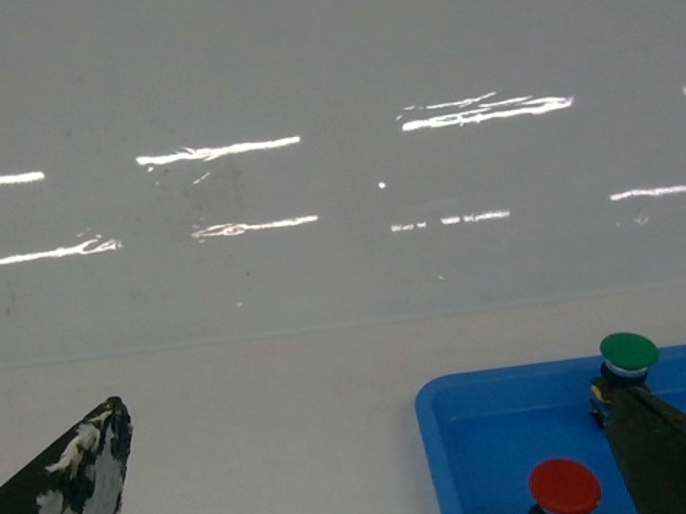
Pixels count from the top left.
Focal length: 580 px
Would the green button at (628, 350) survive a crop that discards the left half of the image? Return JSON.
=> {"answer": "yes"}
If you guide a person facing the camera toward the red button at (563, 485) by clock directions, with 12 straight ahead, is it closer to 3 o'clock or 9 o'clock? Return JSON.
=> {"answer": "9 o'clock"}
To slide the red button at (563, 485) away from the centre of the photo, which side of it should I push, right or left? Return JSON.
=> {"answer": "left"}
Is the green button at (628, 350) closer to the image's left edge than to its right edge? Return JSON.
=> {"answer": "no"}
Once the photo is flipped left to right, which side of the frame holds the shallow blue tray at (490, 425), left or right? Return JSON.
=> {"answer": "left"}
